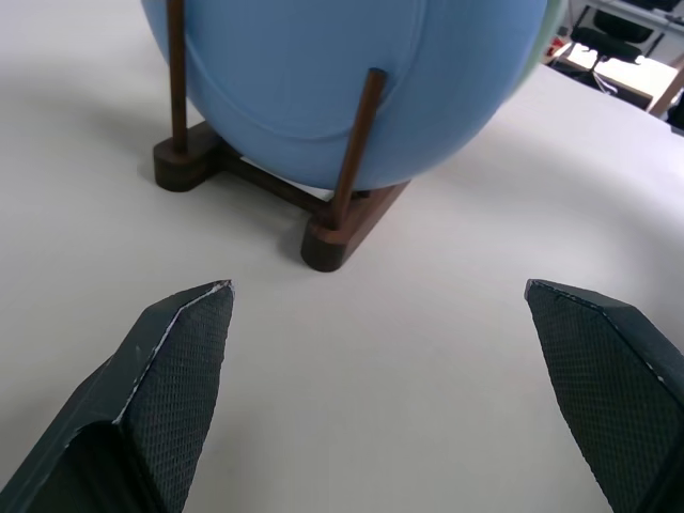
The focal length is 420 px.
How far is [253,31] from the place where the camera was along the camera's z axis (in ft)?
0.519

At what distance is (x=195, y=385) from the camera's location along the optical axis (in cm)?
7.7

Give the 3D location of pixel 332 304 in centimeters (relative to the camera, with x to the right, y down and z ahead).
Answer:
(-0.4, 2.0, 18.3)

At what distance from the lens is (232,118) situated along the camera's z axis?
18.8cm

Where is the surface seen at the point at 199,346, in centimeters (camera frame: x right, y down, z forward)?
(-2.7, 1.7, 8.0)

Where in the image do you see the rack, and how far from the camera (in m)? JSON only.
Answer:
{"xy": [340, 229], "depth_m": 0.192}

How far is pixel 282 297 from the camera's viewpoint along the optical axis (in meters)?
0.179

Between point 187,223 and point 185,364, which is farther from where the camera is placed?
point 187,223

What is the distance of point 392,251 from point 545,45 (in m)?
0.110

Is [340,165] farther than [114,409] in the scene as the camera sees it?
Yes

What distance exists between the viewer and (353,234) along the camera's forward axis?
0.628 ft

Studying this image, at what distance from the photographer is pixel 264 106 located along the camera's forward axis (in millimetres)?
175

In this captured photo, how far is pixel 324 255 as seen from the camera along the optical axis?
189 mm

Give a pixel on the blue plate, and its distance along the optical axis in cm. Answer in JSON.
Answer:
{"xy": [353, 87], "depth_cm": 15.5}

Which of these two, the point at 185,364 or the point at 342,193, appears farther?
the point at 342,193

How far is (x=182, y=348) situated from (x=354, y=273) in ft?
0.432

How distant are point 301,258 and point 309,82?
0.253ft

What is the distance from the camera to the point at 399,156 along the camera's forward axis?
17.2 centimetres

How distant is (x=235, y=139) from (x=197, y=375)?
0.472ft
